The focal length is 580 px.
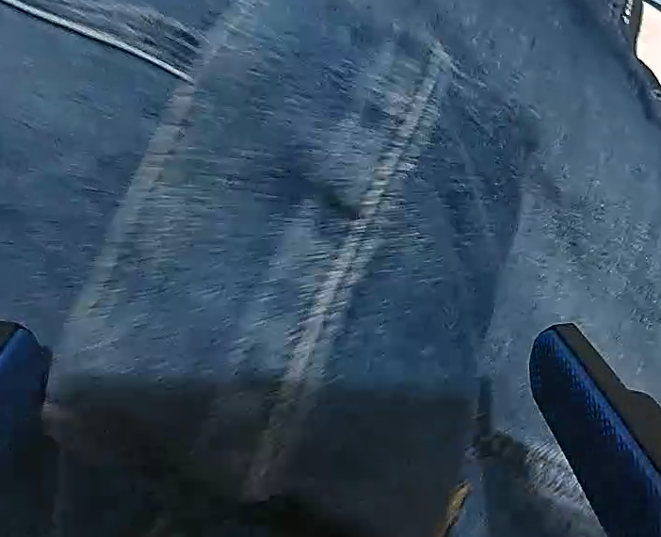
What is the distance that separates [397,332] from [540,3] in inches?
5.25

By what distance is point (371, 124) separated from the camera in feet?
0.496

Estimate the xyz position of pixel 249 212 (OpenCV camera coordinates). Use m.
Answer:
(-0.020, -0.013, 0.139)

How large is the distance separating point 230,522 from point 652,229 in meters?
0.157

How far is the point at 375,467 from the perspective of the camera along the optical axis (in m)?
0.125

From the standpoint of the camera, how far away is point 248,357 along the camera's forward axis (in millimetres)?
127

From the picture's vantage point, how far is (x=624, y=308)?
0.540 ft

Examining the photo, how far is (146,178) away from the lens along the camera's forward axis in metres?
0.137

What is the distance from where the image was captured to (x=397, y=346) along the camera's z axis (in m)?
0.137

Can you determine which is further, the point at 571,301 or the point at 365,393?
the point at 571,301

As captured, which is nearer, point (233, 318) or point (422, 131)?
point (233, 318)

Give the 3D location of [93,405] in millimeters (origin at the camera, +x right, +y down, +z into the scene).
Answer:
(-50, 31, 118)

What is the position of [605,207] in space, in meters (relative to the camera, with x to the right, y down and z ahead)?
(0.090, -0.017, 0.175)

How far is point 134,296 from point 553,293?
0.368 ft

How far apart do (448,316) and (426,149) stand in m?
0.045

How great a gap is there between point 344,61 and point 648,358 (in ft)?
0.425

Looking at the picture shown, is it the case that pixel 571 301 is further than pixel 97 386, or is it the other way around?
pixel 571 301

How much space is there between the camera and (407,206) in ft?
0.483

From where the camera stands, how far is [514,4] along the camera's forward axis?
182 mm

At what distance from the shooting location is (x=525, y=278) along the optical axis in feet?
0.516

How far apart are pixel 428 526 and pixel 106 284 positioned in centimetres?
9.3
